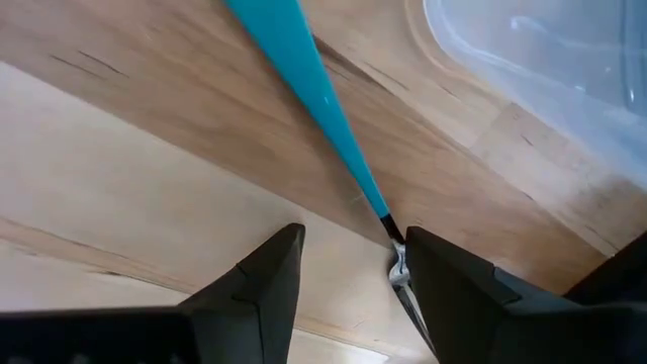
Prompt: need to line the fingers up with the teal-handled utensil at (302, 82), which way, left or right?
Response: I'd say left.

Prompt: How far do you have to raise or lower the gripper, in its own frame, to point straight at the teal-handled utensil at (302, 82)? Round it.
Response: Estimate: 5 centimeters up.

